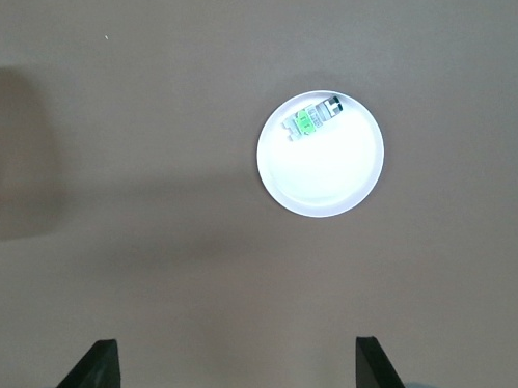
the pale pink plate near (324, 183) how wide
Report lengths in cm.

18.4 cm or so.

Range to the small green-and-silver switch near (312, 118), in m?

Around 0.561 m.

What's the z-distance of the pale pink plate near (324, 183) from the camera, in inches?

It's about 23.9 in away.

